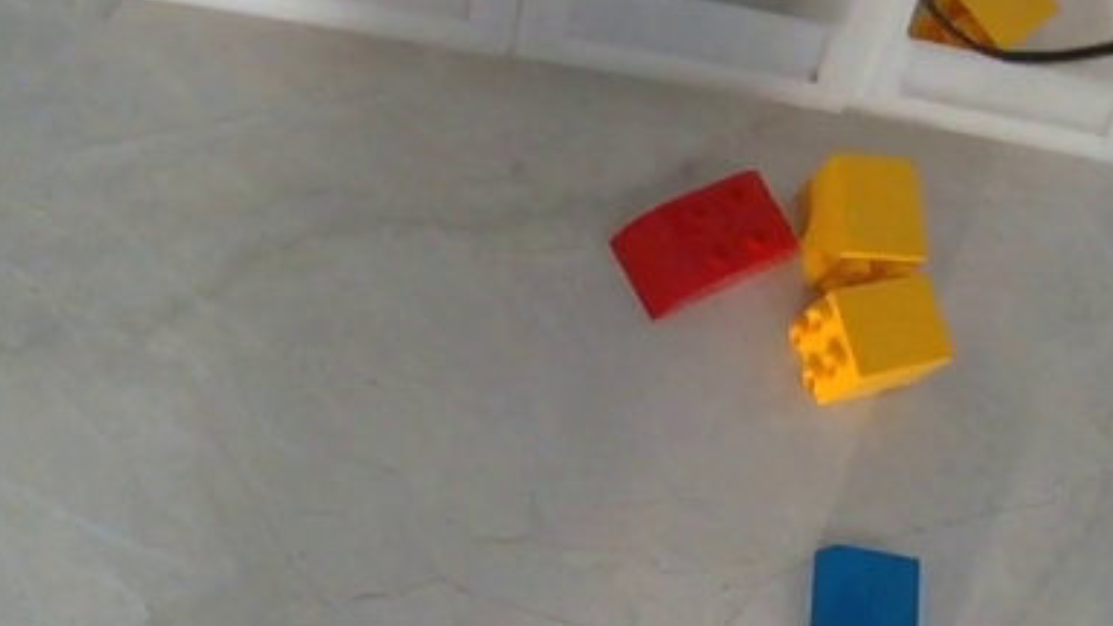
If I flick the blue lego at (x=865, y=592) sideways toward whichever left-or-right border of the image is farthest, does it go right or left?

left

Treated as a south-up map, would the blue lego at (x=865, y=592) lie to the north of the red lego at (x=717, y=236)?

yes

